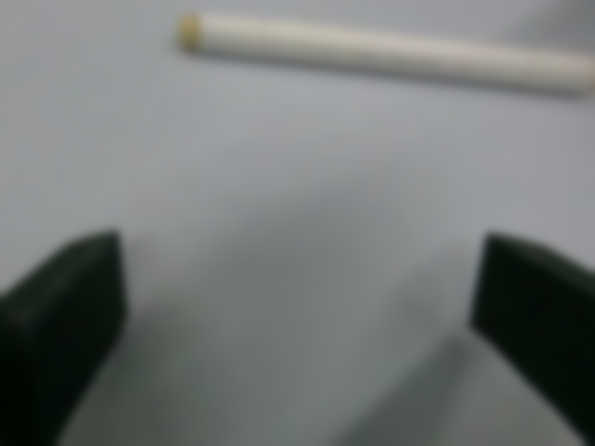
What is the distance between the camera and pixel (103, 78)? 5.4 in.
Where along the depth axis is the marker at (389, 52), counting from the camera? 5.5 in.
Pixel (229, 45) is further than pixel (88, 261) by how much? 2.6 in.
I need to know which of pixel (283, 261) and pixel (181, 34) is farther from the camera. Pixel (181, 34).
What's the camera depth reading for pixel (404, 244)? 4.7 in.
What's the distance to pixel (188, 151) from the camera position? 5.0 in.
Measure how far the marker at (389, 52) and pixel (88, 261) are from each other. 4.6 in.
